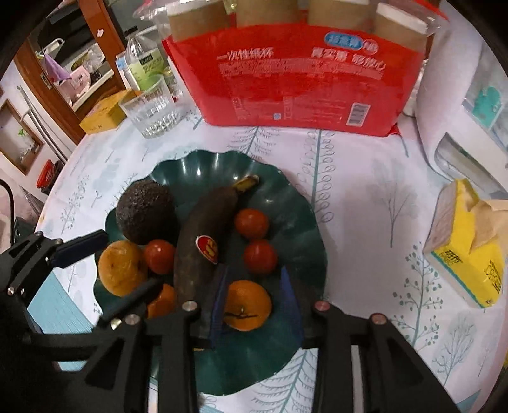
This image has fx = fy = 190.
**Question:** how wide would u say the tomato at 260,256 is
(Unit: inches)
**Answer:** 1.0 in

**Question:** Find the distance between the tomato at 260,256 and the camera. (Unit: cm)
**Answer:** 14.4 cm

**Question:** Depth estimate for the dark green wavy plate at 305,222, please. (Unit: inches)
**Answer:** 6.2 in

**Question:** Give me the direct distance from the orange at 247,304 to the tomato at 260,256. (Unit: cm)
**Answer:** 3.8 cm

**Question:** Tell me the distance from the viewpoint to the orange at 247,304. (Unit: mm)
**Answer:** 123 mm

